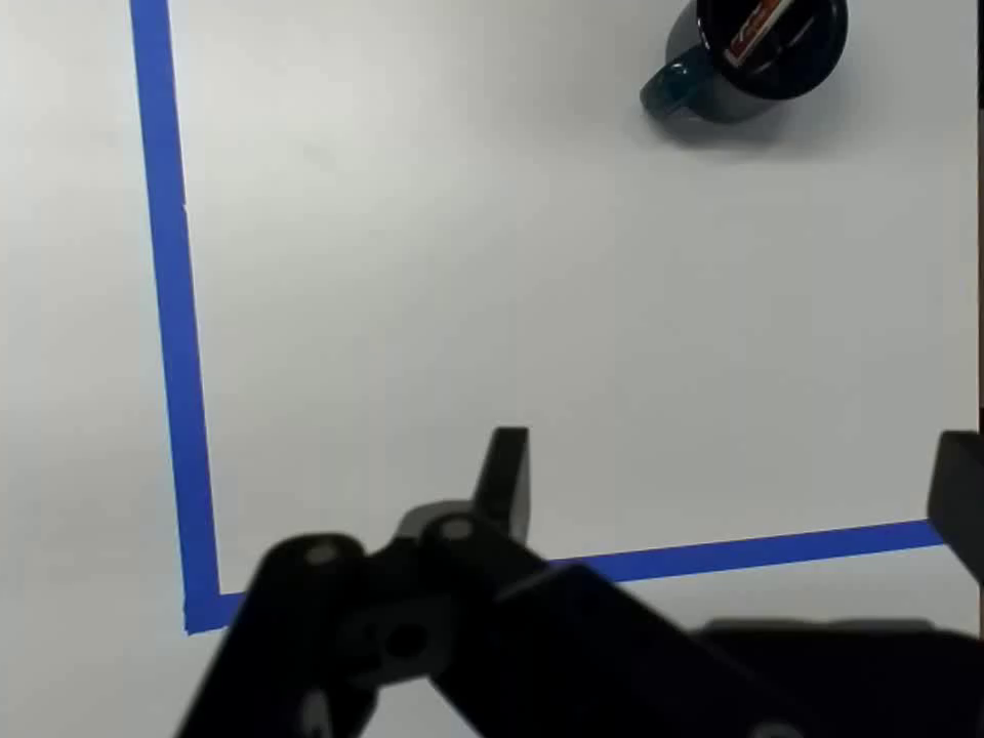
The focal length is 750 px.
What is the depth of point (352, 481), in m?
0.553
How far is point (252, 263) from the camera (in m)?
0.528
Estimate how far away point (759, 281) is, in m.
0.589
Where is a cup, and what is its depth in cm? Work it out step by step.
Position in the image: (752, 49)
Edges: (666, 61), (836, 61)
Apparent size = 836 - 666 = 170 px
Actual size: about 11.1 cm
Distance from the camera = focal length * actual size / apparent size = 750 * 11.1 / 170 = 49.0 cm
